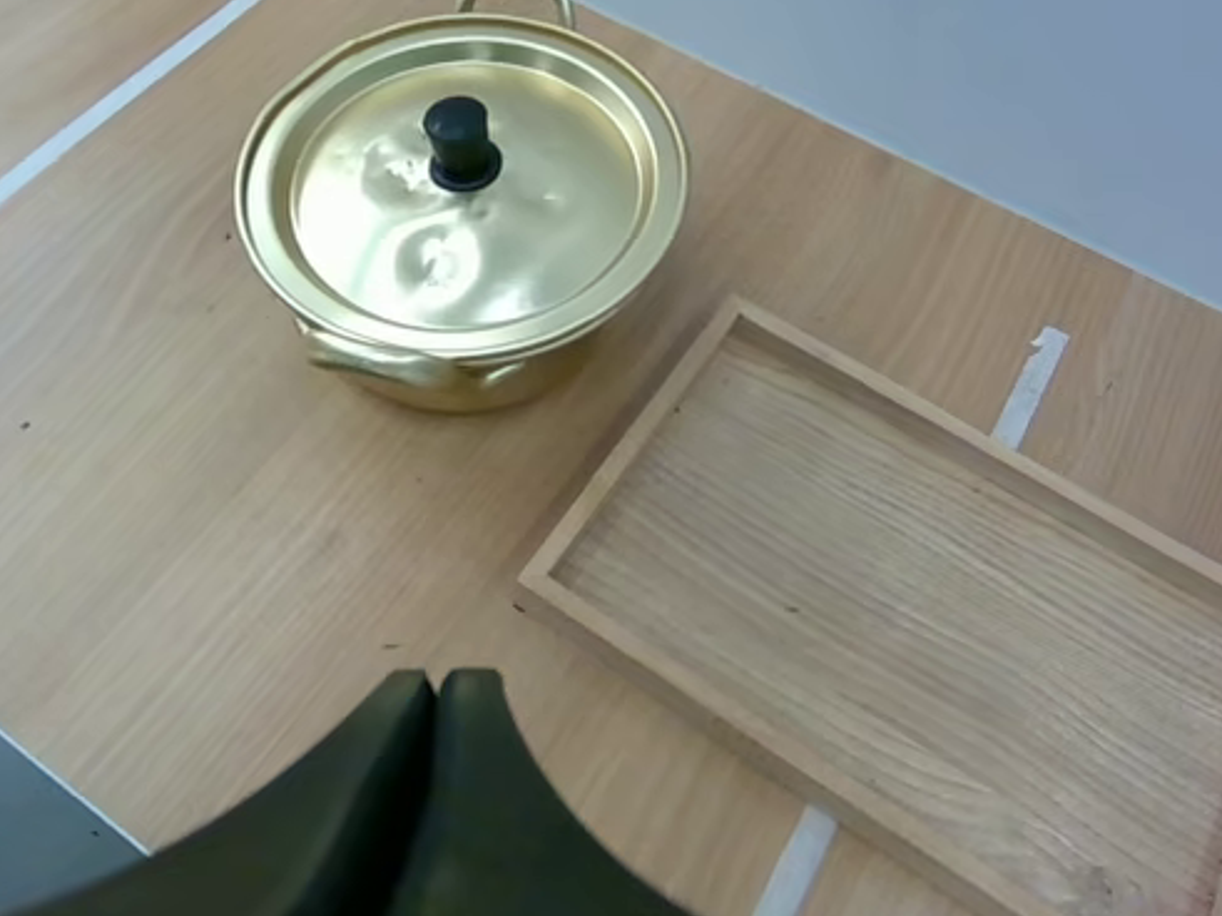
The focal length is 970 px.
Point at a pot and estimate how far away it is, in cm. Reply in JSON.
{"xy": [464, 190], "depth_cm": 35.9}
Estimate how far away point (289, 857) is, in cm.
6.8
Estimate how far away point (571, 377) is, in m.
0.418
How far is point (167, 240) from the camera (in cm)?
44.2
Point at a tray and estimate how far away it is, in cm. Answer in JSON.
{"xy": [944, 591], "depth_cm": 37.0}
